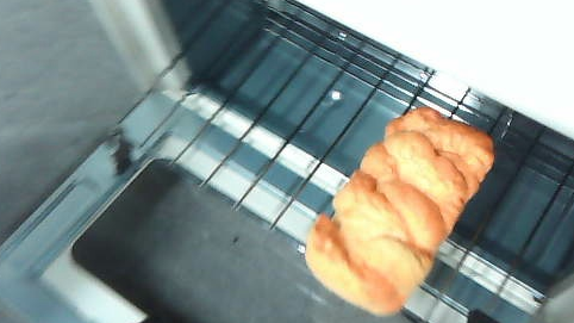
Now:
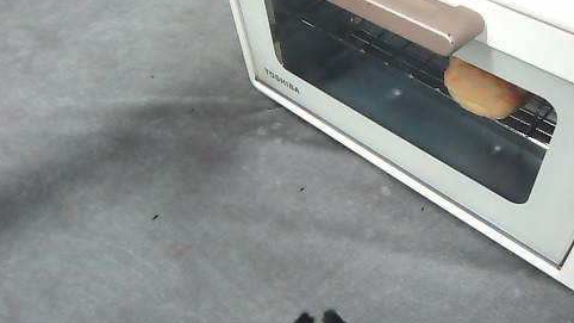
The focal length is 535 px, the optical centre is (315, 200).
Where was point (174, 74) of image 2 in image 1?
[29, 82]
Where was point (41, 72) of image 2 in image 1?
out of view
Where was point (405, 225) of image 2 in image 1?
hidden
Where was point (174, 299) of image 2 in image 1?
out of view
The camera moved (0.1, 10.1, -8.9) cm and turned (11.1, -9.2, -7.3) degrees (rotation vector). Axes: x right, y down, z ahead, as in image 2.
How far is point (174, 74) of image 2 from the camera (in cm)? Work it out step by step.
Match in image 1: (29, 82)
Lens distortion: small
Corrected for the turn = (29, 82) rotated by (-11.1, 9.2, 7.3) degrees = (147, 165)
Disparity in y = 165 - 74 = 91 px
Pixels from centre = 165 - 200 = -35 px
Depth = (focal length * move down - pixels from centre * move ahead) / disparity = (535 * 10.1 - (-35) * (-8.9)) / 91 = (5403.5 - 311.5) / 91 = 5092 / 91 = 56.0 cm
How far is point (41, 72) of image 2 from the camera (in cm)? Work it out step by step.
Match in image 1: out of view, so can't triangulate
Estimated depth ≈ 57.6 cm
